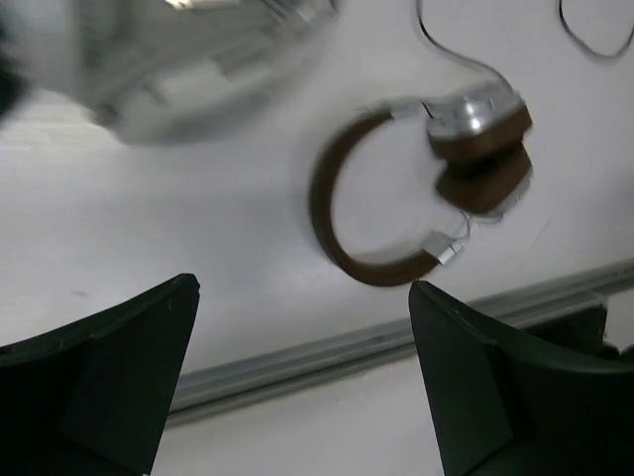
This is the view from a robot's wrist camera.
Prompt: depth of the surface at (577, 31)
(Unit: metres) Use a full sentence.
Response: From the lens, the surface at (577, 31) is about 0.408 m away.

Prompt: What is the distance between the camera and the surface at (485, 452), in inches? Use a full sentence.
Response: The surface at (485, 452) appears at a camera distance of 3.2 in.

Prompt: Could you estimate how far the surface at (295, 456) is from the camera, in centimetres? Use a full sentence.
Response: The surface at (295, 456) is at a depth of 37.7 cm.

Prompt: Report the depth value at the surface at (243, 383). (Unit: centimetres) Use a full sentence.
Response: The surface at (243, 383) sits 34.2 cm from the camera.

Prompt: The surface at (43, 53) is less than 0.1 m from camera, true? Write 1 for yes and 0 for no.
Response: 0

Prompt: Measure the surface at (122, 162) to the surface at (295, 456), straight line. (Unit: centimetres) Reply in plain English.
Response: Straight-line distance, the surface at (122, 162) to the surface at (295, 456): 30.8 cm.

